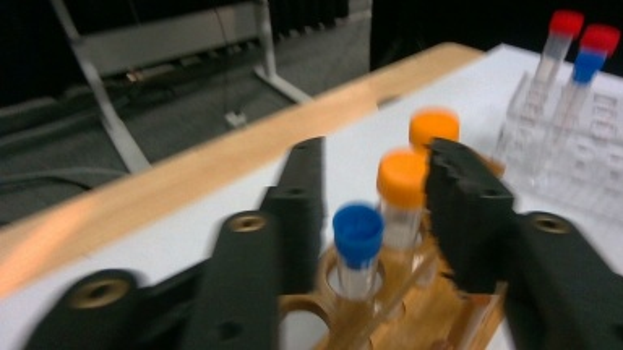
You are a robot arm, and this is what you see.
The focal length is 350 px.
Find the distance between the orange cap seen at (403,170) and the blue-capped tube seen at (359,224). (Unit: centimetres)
About 2.8 cm.
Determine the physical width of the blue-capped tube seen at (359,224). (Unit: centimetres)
About 1.3 cm.
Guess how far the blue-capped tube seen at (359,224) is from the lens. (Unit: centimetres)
About 10.8 cm.
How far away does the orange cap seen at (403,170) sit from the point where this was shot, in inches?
About 4.9 in.
